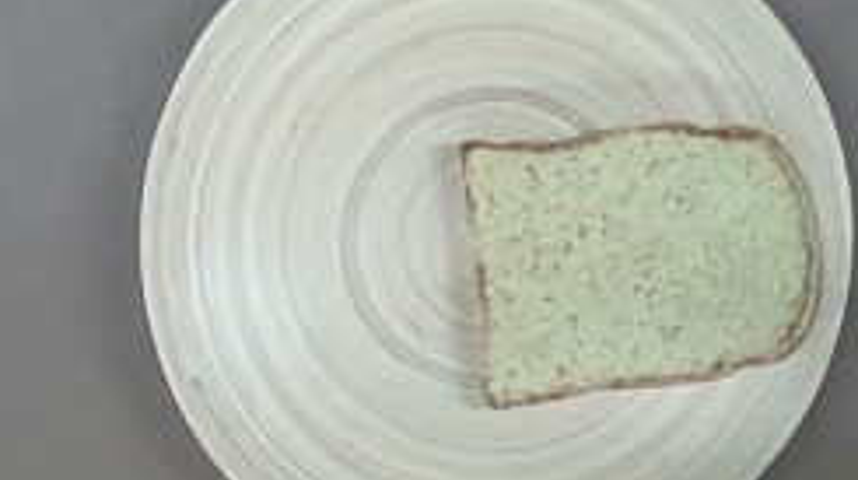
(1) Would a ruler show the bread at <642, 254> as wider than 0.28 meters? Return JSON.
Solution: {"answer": false}
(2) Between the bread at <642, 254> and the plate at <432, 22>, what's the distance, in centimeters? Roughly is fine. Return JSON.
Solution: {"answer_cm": 13}
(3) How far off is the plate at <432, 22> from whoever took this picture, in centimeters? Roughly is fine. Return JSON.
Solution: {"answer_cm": 58}
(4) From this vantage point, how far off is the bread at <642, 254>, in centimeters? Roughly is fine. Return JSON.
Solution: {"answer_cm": 57}
